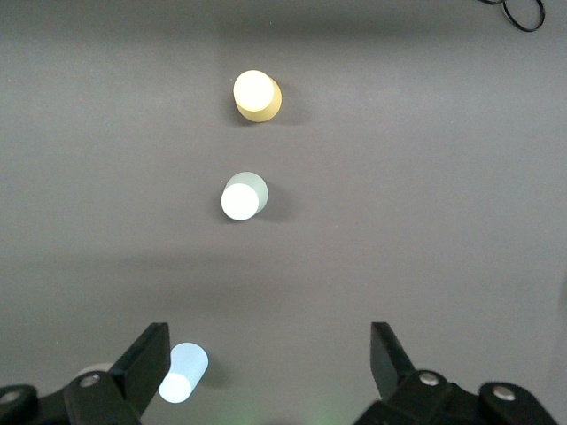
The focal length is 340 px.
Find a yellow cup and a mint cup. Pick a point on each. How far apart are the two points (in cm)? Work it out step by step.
Yellow cup: at (257, 96), depth ≈ 48.2 cm
Mint cup: at (243, 196), depth ≈ 50.0 cm
Gap in the image plane ≈ 14.2 cm
Depth gap = 50.0 − 48.2 = 1.8 cm
Distance = √(gap in the image plane² + depth gap²) = √(14.2² + 1.8²) = 14.3 cm
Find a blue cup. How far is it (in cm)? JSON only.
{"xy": [182, 374], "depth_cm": 58.2}
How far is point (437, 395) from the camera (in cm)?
9.6
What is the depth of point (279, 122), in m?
0.573
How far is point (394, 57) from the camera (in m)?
0.550
